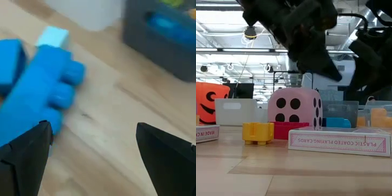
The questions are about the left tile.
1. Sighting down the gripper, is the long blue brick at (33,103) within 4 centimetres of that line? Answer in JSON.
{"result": false}
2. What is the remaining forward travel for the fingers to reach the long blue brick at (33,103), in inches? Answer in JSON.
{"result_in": 2.7}
